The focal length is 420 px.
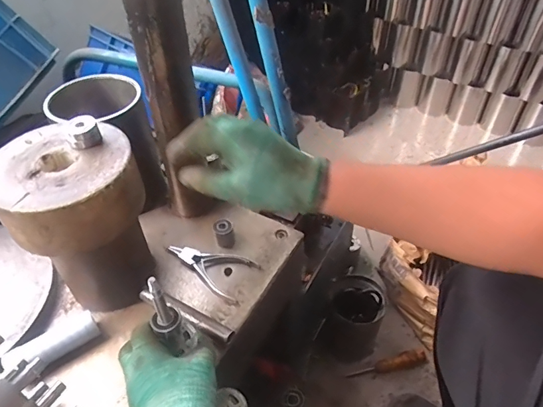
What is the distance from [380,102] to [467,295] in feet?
4.546

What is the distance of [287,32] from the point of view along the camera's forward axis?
154.6 centimetres

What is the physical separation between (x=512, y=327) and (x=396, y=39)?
1.347 metres

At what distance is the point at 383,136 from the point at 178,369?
1320 mm

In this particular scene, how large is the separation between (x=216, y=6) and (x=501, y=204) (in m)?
0.477

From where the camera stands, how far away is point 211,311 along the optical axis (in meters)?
0.554

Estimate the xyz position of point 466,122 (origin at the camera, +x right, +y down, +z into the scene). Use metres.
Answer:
(0.756, -0.316, 1.639)

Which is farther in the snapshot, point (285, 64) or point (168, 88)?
point (285, 64)

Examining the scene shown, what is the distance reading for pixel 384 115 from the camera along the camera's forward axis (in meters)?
1.692

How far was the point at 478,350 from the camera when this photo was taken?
48.5 cm

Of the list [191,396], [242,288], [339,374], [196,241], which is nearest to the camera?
[191,396]

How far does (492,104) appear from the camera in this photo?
155.1 cm

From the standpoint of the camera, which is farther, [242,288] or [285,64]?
[285,64]

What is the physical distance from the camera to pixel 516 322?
464mm

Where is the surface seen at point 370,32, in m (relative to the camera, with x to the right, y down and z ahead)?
(0.378, -0.653, 1.607)

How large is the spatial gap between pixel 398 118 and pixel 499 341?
1285mm

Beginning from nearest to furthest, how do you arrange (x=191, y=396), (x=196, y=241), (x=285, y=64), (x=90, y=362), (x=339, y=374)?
1. (x=191, y=396)
2. (x=90, y=362)
3. (x=196, y=241)
4. (x=339, y=374)
5. (x=285, y=64)

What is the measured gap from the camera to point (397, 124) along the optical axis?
1616 millimetres

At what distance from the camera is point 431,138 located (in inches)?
60.24

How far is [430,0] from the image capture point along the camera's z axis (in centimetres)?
143.6

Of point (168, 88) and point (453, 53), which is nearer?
point (168, 88)

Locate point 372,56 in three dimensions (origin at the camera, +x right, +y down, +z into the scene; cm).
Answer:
(38.9, -56.8, 163.2)

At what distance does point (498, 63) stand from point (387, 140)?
0.442m
